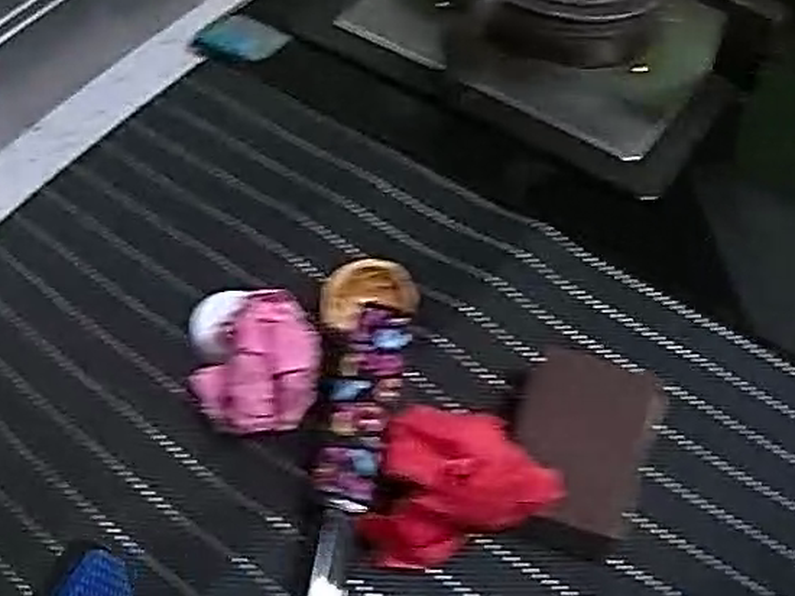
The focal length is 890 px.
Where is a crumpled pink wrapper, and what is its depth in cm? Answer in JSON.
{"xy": [262, 360], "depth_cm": 31.2}
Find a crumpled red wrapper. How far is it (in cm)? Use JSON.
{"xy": [469, 488], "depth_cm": 29.3}
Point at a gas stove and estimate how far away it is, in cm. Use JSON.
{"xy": [570, 25], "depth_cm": 44.8}
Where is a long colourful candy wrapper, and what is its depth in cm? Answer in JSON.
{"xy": [360, 430], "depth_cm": 31.1}
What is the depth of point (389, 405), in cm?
32.1
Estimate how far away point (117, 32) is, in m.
0.454
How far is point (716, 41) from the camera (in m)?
0.462
